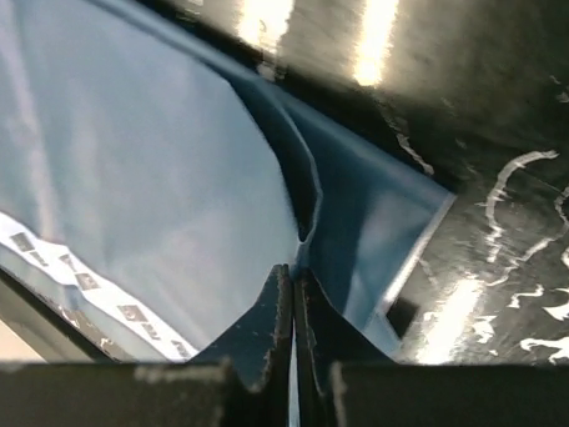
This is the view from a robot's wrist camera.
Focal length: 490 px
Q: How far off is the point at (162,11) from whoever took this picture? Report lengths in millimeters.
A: I'd say 174 millimeters.
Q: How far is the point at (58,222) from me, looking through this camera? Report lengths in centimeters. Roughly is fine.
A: 31 centimeters, roughly.
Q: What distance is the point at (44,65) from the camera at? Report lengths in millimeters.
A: Close to 232 millimeters.
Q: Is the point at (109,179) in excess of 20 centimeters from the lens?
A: yes
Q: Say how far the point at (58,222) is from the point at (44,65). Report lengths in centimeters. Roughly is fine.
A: approx 12 centimeters
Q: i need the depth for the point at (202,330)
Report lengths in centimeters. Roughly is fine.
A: It's 28 centimeters away.
